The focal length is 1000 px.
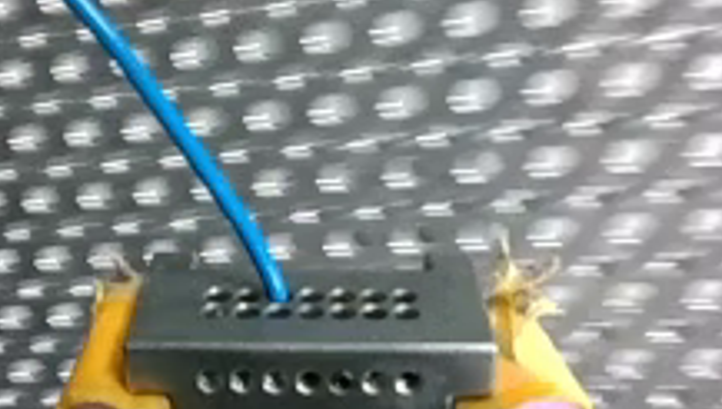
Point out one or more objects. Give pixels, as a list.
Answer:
- blue cable (104, 34)
- grey connector (304, 317)

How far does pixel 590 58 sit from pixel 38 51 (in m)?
0.166

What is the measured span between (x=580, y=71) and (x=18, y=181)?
0.181 meters

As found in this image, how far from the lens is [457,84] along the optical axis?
287 millimetres

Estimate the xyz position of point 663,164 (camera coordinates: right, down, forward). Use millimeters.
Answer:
(85, -11, 287)

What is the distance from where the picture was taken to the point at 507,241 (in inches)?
11.74

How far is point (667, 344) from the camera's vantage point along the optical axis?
0.302m

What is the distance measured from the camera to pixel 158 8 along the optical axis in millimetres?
298

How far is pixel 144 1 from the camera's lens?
0.299 meters

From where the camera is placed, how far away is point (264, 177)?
306 millimetres

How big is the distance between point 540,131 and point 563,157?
0.010 m

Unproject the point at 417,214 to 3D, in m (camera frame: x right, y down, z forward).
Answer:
(0.017, 0.003, 0.300)

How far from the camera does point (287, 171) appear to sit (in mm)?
304

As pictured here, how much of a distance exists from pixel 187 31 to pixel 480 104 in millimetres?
88

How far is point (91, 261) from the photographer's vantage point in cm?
32.8
